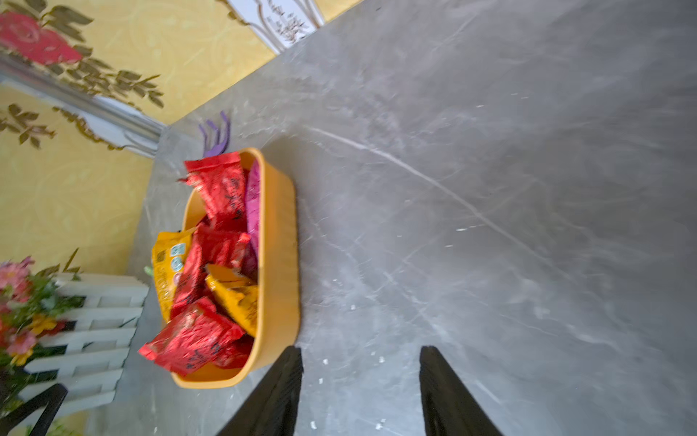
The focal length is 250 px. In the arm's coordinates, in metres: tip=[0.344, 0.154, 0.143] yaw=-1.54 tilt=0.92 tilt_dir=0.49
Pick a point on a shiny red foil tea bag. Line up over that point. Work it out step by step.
Shiny red foil tea bag: pixel (219, 247)
Spot straight below the gripper: (438, 333)
Offset right in the picture ≈ -0.203 m
Offset up in the picture ≈ 0.074 m
Picture right, in the arm's axes = (cos(yaw), sin(yaw)) = (cos(-1.54), sin(-1.54)) = (0.031, -1.000)
Picture up, in the arm's axes = (-sin(yaw), cos(yaw)) = (1.000, 0.031)
Move = offset right · picture right + offset up · picture up = -0.203 · (0.031, -1.000) + 0.074 · (1.000, 0.031) = (0.068, 0.205) m
Target = tip + move = (0.344, 0.154) + (0.068, 0.205) = (0.412, 0.359) m
Length of the move = √(0.068² + 0.205²) = 0.216 m
Lined up before moving (within 0.02 m)? 0.216 ≥ 0.02, so no
